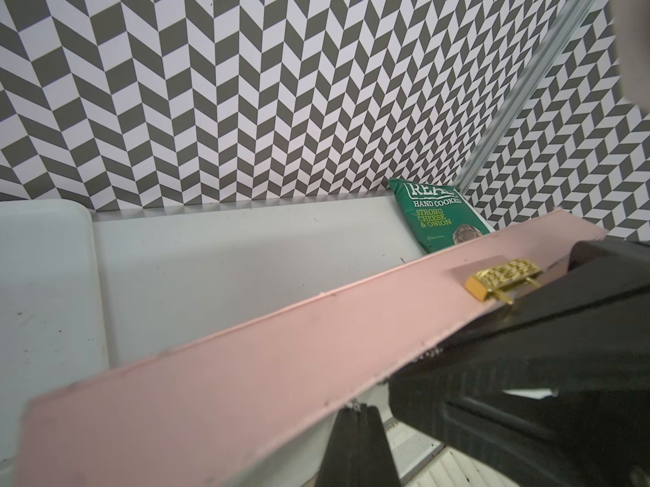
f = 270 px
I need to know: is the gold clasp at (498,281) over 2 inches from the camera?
yes
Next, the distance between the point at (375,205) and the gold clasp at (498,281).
47.7 centimetres
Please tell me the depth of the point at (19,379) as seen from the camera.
22.8 centimetres
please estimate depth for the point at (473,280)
8.9 centimetres
